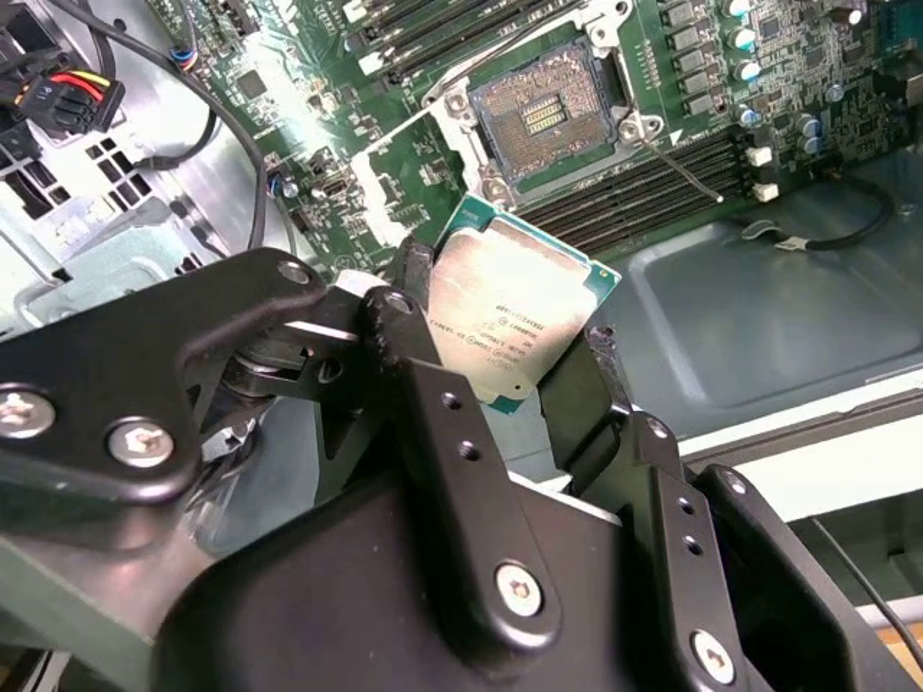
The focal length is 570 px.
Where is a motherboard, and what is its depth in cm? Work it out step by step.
Pixel: (623, 123)
Opposite edges: (255, 136), (909, 136)
Size in the image = 909 - 255 = 654 px
Physical size ≈ 32.2 cm
Distance = focal length * physical size / size in the image = 570 * 32.2 / 654 = 28.1 cm
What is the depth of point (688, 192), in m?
0.297
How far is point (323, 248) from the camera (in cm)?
32.1
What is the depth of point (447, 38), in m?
0.256
